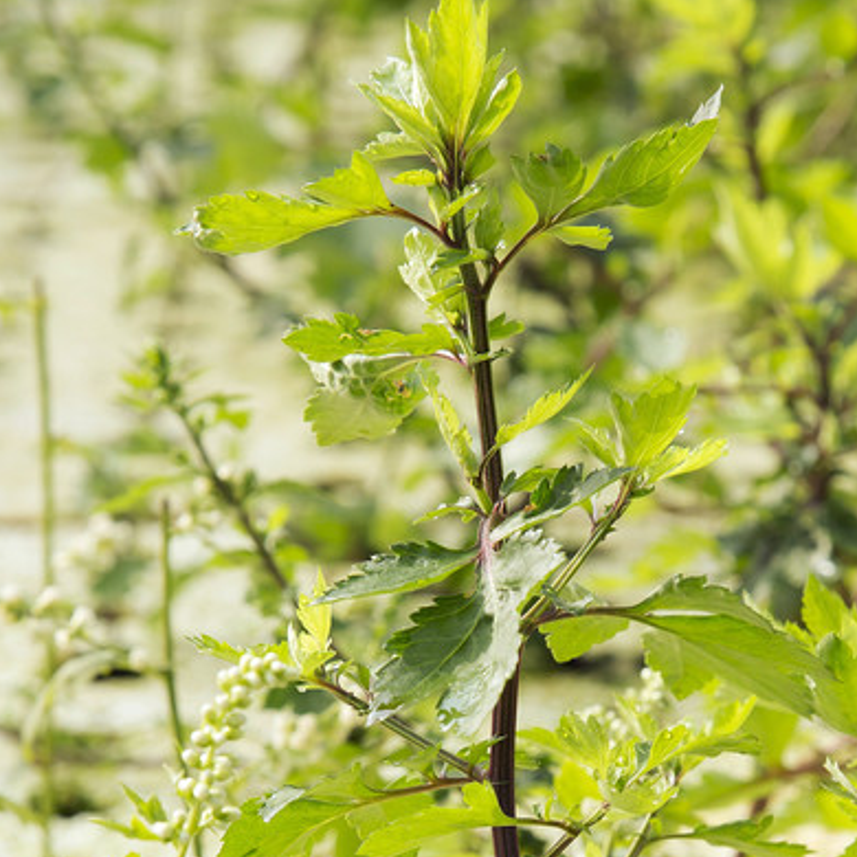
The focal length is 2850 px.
The distance between the lens and the flower bud cluster near (223, 735) is 704 mm.
The z-distance from the camera to point (442, 56) is 694 mm.
The segment joining the flower bud cluster near (223, 735) and point (442, 56) has a length of 174 mm.
Along the camera's viewing axis, point (464, 49) is 693 mm out.
Point (460, 757) appears at a camera distance of 714 mm.
Measured from the camera, point (464, 772) is 723 mm away.
The 3D distance between point (464, 772) and point (464, 49) comes to 177 mm.
